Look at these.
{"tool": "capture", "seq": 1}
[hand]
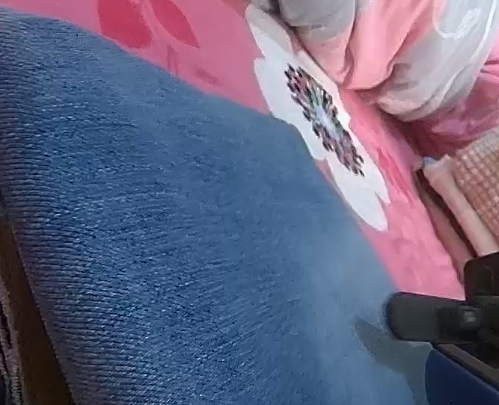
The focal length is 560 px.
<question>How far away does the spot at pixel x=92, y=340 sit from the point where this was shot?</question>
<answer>8.4 cm</answer>
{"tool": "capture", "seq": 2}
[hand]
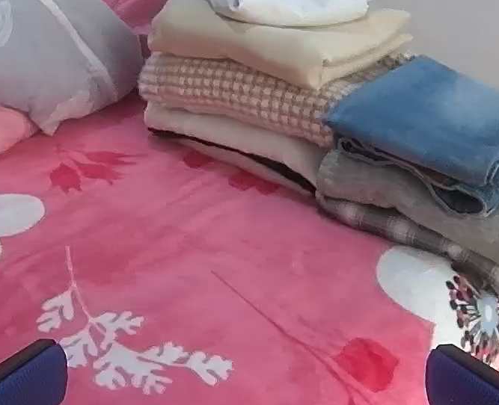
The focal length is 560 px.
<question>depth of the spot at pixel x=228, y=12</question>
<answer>52.6 cm</answer>
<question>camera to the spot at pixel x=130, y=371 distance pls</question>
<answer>36.0 cm</answer>
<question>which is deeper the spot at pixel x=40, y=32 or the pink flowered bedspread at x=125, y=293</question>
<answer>the spot at pixel x=40, y=32</answer>
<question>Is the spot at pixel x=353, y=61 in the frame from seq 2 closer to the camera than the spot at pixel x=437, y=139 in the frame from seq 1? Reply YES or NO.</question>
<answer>YES</answer>
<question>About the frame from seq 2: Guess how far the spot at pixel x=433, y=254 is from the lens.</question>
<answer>49.1 cm</answer>
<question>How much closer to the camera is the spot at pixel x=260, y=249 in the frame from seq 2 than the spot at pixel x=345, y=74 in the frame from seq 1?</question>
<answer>8.2 cm</answer>
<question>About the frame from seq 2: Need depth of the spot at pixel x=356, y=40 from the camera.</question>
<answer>54.2 cm</answer>
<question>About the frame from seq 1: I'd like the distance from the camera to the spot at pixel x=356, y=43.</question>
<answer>53.2 cm</answer>
